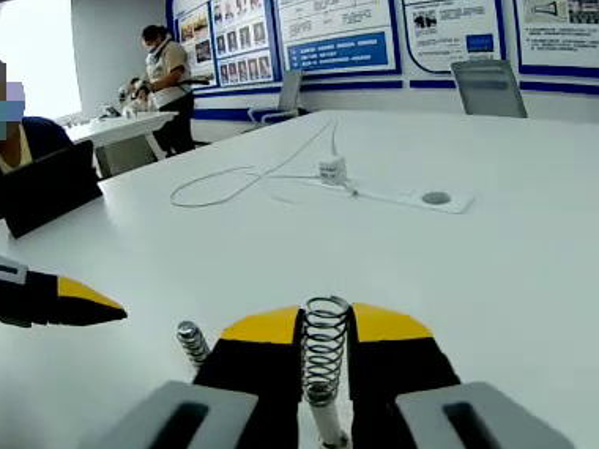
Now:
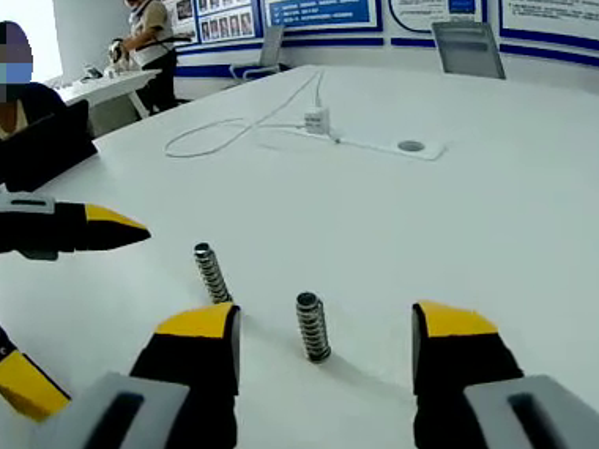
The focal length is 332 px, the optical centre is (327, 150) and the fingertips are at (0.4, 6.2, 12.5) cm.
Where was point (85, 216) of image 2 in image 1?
[57, 291]
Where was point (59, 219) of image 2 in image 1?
[30, 291]
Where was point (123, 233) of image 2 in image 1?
[97, 312]
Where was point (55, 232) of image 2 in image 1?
[26, 303]
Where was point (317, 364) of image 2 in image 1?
out of view
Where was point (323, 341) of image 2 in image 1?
[337, 427]
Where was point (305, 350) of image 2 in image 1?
[318, 436]
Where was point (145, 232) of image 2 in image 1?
[121, 311]
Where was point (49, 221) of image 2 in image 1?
[20, 291]
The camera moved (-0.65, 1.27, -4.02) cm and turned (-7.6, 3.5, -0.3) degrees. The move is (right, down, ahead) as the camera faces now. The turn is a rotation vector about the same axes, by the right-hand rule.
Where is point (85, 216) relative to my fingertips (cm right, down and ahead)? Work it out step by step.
Match in image 1: (57, 291)
Lens distortion: too large to triangulate
Depth ≈ 16.6 cm
Right of the camera ≈ -15.3 cm
Down from the camera ≈ 4.2 cm
Offset = (right, down, depth) - fingertips = (-15.3, 4.2, 16.6) - (0.4, 6.2, 12.5) = (-15.7, -2.0, 4.1) cm
If I closed now, would that point be between the fingertips? no
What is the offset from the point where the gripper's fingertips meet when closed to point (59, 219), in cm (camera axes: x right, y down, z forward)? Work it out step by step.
Match in image 1: (30, 291)
Lens distortion: too large to triangulate
Depth ≈ 15.2 cm
Right of the camera ≈ -16.6 cm
Down from the camera ≈ 4.3 cm
Offset = (right, down, depth) - fingertips = (-16.6, 4.3, 15.2) - (0.4, 6.2, 12.5) = (-17.0, -1.9, 2.7) cm
If I closed now, would that point be between the fingertips? no
